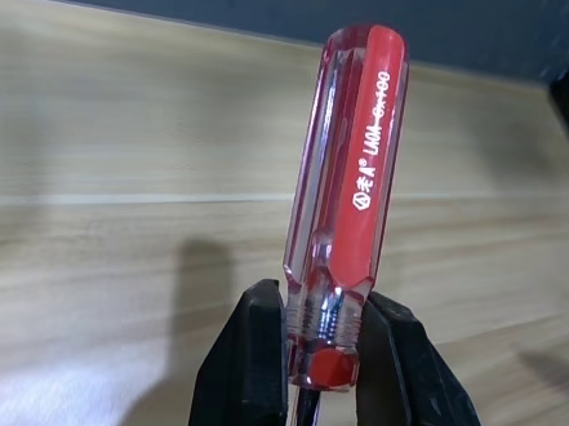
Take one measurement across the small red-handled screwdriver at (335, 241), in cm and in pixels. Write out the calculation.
True size ~ 2.0 cm
Edges: (289, 233), (379, 249)
Apparent size = sqrt((379 - 289)**2 + (249 - 233)**2) = 91 px
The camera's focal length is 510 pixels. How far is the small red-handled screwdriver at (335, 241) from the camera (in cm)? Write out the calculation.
Distance = focal length * true size / apparent size = 510 * 2.0 / 91 = 11.2 cm
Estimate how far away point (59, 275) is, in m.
0.178
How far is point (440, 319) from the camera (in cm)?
23.1
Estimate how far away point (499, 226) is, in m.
0.276
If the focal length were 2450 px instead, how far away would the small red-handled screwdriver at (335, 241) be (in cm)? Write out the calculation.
Distance = focal length * true size / apparent size = 2450 * 2.0 / 91 = 53.8 cm
